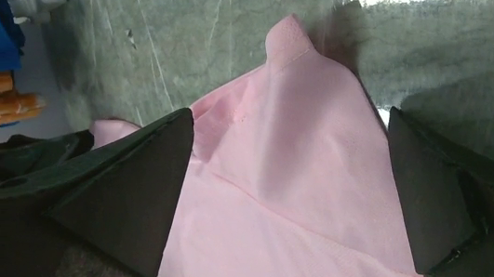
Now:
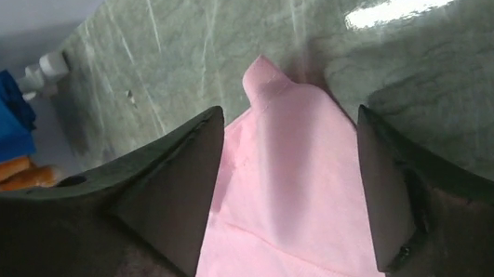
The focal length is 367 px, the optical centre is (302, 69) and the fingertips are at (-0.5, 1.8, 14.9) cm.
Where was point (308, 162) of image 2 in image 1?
[314, 129]
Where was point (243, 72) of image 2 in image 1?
[261, 29]
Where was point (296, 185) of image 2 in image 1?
[295, 148]
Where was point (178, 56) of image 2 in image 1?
[190, 2]
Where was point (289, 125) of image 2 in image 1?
[303, 90]
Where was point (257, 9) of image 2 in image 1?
out of view
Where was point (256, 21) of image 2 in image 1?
out of view
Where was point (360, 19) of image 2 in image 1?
out of view
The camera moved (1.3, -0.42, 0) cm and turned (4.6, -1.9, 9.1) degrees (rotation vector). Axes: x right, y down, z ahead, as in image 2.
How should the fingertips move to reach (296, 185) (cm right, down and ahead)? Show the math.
In image 1: (295, 148)
Lens distortion: small
Without the rotation = (295, 148) rotated by (-4.6, 1.9, -9.1) degrees = (322, 179)
Disparity in x = 322 - 296 = 26 px
Pixels from centre = 322 - 302 = 20 px
Depth = (focal length * move right - pixels from centre * move ahead) / disparity = (367 * 1.3 - 20 * 0) / 26 = (477.1 - 0) / 26 = 477.1 / 26 = 18.4 cm
Right of the camera = (x - centre x) * depth / focal length = (296 - 302) * 18.4 / 367 = -0.3 cm
Down from the camera = (y - centre y) * depth / focal length = (185 - 69) * 18.4 / 367 = 5.8 cm
Offset = (right, down, depth) - fingertips = (-0.3, 5.8, 18.4) - (-0.5, 1.8, 14.9) = (0.2, 4.0, 3.5) cm
If I closed now, would that point be between the fingertips? no
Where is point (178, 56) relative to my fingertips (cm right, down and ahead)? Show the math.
In image 1: (190, 2)
Lens distortion: small
Without the rotation = (190, 2) rotated by (-4.6, 1.9, -9.1) degrees = (197, 50)
Disparity in x = 197 - 178 = 19 px
Pixels from centre = 197 - 302 = -105 px
Depth = (focal length * move right - pixels from centre * move ahead) / disparity = (367 * 1.3 - (-105) * 0) / 19 = (477.1 - 0) / 19 = 477.1 / 19 = 25.1 cm
Right of the camera = (x - centre x) * depth / focal length = (178 - 302) * 25.1 / 367 = -8.5 cm
Down from the camera = (y - centre y) * depth / focal length = (56 - 69) * 25.1 / 367 = -0.9 cm
Offset = (right, down, depth) - fingertips = (-8.5, -0.9, 25.1) - (-0.5, 1.8, 14.9) = (-8.0, -2.7, 10.2) cm
If I closed now, would that point be between the fingertips? no
